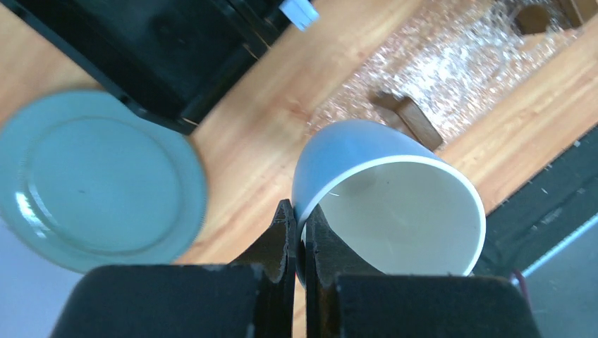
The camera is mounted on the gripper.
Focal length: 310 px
more remote of the spot at pixel (x=381, y=249) and the spot at pixel (x=80, y=266) = spot at pixel (x=80, y=266)
distance camera to the spot at pixel (x=386, y=28) (inches) = 12.9
farther from viewpoint the spot at pixel (x=180, y=272) vs the spot at pixel (x=567, y=318) = spot at pixel (x=567, y=318)
camera range to the spot at pixel (x=179, y=93) (inches) = 12.7
distance camera to the spot at pixel (x=287, y=145) (inches) = 14.1
Euclidean distance the spot at pixel (x=386, y=28) to the spot at pixel (x=567, y=318) (inches) = 21.6
distance from the spot at pixel (x=180, y=272) to the spot at pixel (x=287, y=145) (inches) = 12.9
